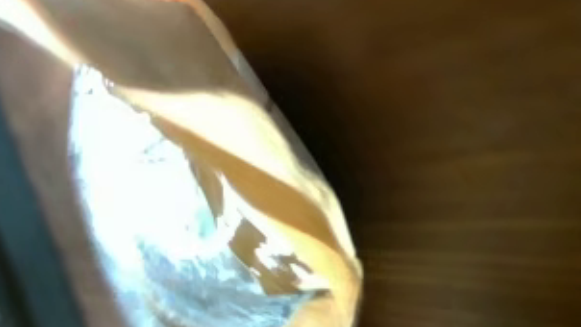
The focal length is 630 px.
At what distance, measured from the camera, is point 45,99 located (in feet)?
0.990

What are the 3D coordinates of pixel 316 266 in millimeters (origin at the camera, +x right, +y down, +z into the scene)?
(4, 17, 102)

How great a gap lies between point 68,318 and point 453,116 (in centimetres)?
39.0

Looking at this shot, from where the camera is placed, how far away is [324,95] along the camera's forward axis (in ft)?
0.346

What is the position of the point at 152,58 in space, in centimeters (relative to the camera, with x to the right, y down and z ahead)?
(-2.1, -1.6, 9.5)

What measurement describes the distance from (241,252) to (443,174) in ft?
0.132

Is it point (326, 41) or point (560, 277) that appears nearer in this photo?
point (560, 277)

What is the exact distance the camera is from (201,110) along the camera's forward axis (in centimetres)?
9.7

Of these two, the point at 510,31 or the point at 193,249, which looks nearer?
the point at 510,31

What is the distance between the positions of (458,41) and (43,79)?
0.847 ft

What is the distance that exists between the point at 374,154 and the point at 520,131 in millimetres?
29

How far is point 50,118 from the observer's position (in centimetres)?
30.7

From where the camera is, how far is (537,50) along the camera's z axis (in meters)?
0.068

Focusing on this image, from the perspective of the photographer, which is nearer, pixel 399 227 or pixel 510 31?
pixel 510 31

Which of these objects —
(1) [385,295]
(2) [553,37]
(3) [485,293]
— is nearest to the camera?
(2) [553,37]

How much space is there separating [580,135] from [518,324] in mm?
30

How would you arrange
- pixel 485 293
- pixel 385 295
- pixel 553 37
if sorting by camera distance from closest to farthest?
pixel 553 37, pixel 485 293, pixel 385 295

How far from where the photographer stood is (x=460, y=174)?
0.084m

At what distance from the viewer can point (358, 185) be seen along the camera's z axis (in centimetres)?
10.6

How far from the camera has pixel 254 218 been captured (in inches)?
4.09

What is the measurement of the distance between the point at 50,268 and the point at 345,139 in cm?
36.1

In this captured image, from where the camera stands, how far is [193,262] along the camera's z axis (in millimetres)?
121

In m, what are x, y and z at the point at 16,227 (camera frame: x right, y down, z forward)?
(-0.175, 0.041, 0.408)
